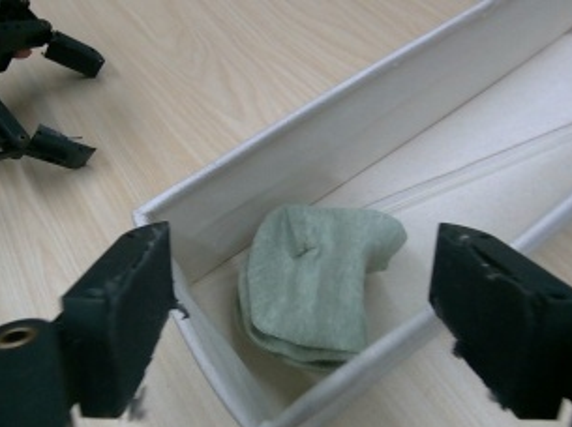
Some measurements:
What's the pale green cloth's width?
Answer:
6.0 cm
So which is further, the pale green cloth or the long white box?
Answer:
The long white box
